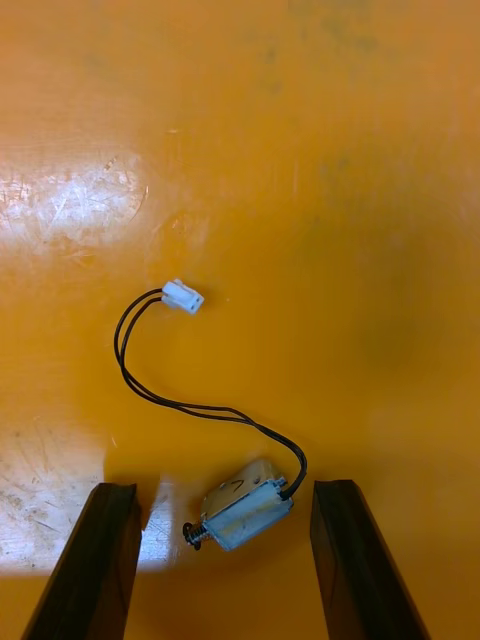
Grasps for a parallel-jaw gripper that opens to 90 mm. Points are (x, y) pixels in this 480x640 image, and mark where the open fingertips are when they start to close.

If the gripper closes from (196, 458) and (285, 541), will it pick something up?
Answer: Yes

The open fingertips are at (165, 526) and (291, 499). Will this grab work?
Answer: No

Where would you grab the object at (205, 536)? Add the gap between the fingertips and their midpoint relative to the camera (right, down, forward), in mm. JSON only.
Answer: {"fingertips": [[194, 460], [270, 555]], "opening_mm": 35, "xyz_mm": [1, 51, 101]}

